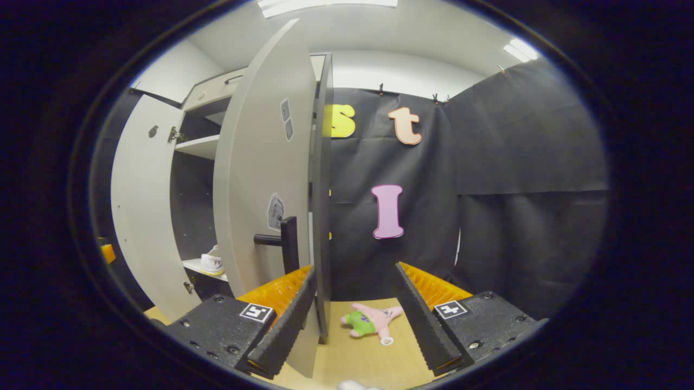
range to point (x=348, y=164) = 92.8 centimeters.
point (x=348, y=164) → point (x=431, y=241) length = 70.2 centimeters.
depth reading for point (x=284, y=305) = 8.1 centimeters.
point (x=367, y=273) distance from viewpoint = 90.8 centimeters.
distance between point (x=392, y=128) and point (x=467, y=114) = 50.5 centimeters.
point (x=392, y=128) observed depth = 94.0 centimeters.
